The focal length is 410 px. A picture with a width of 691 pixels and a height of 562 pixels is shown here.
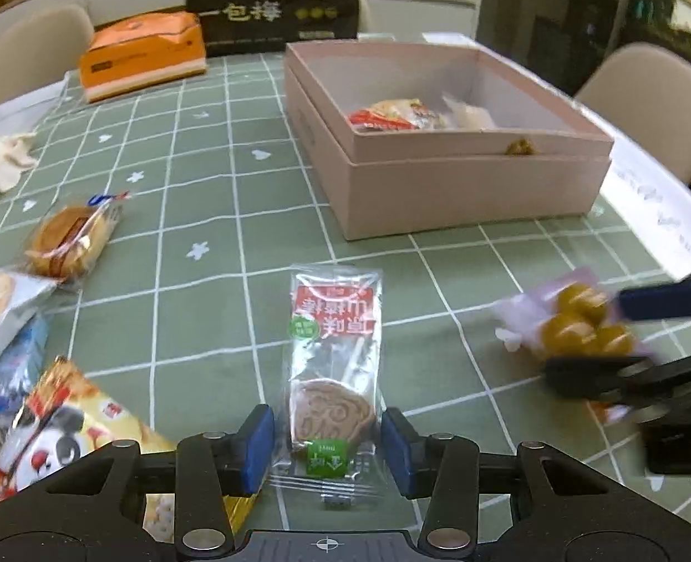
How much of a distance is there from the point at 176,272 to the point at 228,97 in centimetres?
24.5

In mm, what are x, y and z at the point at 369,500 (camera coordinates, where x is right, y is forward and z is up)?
(10, 142, -83)

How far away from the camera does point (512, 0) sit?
2142mm

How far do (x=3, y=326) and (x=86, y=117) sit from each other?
32.5 centimetres

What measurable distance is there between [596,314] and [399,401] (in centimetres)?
9.7

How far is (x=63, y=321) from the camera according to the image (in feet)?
0.629

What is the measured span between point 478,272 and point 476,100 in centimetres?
23.8

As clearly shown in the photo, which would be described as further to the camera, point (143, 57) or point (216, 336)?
point (143, 57)

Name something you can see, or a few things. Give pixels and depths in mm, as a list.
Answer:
- round cake (69, 241): 207 mm

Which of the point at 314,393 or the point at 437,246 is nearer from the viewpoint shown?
the point at 314,393

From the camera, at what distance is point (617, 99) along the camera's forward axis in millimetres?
772

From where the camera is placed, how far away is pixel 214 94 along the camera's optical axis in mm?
388

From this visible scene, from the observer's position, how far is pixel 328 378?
0.451 ft

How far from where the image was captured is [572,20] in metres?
1.691

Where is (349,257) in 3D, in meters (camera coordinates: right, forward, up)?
(0.002, 0.233, 0.013)

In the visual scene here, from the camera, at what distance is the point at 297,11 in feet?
1.558

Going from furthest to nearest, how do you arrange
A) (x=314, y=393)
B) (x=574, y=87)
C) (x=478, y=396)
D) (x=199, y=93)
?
1. (x=574, y=87)
2. (x=199, y=93)
3. (x=478, y=396)
4. (x=314, y=393)

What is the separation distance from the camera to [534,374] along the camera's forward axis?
0.185 m
